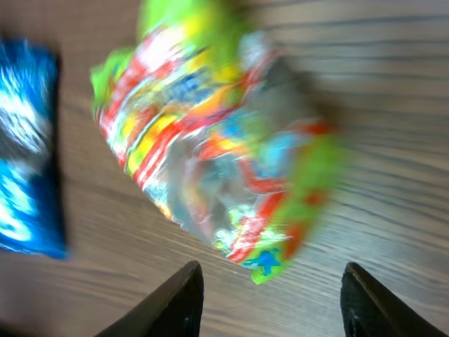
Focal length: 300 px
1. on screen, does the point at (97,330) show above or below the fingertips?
In the shot, the point at (97,330) is below the fingertips.
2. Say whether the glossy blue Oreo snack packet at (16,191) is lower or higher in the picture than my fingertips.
In the picture, the glossy blue Oreo snack packet at (16,191) appears higher than the fingertips.
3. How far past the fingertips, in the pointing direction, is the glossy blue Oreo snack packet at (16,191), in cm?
Around 12.4 centimetres forward.
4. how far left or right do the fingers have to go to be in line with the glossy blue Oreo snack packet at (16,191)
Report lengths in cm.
Estimate: 19.1 centimetres left.
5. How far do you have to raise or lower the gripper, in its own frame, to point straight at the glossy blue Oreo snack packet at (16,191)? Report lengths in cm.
It's 3.9 centimetres down.
